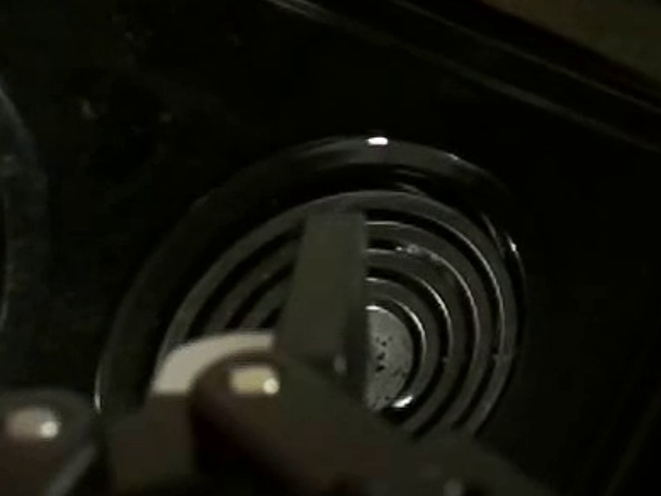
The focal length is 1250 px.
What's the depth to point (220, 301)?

Approximately 45.8cm

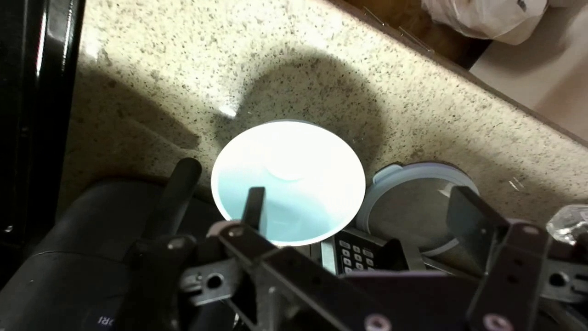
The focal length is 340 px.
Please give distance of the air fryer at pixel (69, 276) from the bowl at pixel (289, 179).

Approximately 27.6cm

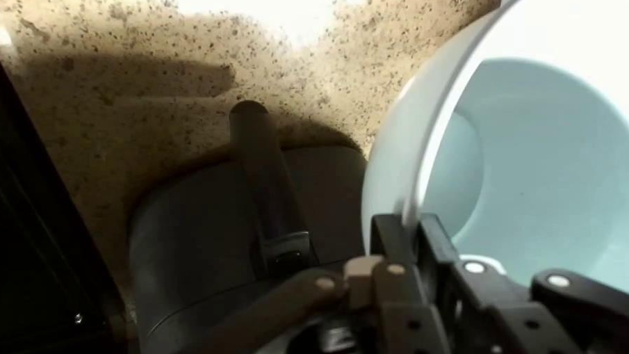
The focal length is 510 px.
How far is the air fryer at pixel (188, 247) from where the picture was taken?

Approximately 41.4cm

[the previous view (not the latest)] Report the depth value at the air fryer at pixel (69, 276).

Approximately 33.6cm

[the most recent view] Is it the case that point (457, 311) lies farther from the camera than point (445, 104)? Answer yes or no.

No

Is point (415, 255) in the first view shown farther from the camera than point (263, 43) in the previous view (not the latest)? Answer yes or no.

Yes

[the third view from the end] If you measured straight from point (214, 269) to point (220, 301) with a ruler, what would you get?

Approximately 1.4cm

